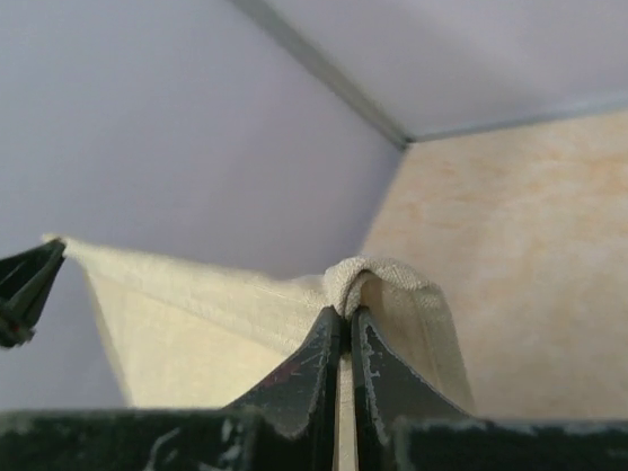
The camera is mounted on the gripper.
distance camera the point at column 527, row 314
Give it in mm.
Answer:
574 mm
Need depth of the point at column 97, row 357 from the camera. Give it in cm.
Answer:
76 cm
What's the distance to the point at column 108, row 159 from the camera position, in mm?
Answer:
756 mm
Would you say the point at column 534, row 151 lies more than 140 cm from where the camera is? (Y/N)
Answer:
N
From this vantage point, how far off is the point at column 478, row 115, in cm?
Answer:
83 cm
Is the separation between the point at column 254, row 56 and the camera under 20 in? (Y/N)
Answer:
N
